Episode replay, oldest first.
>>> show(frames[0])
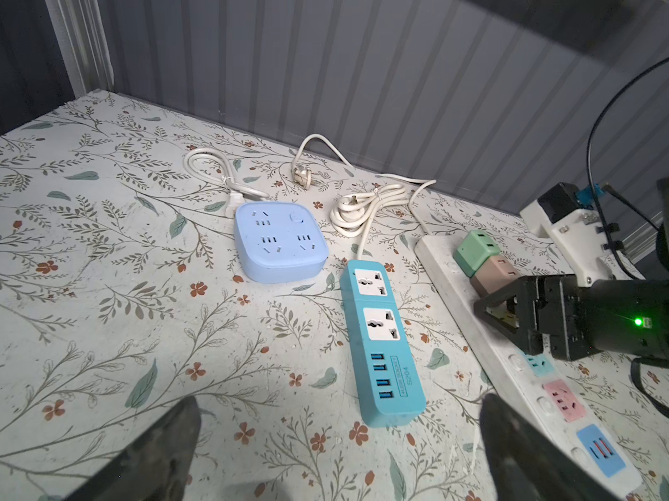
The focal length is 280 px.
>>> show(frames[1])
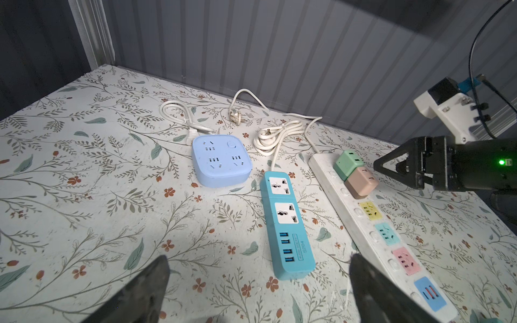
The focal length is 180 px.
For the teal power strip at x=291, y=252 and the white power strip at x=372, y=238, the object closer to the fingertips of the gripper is the teal power strip.
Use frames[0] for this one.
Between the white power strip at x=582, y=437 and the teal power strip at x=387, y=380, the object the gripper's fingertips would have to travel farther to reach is the white power strip.
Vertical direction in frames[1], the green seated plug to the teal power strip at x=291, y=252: down.
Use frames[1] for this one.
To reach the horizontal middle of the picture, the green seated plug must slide left.
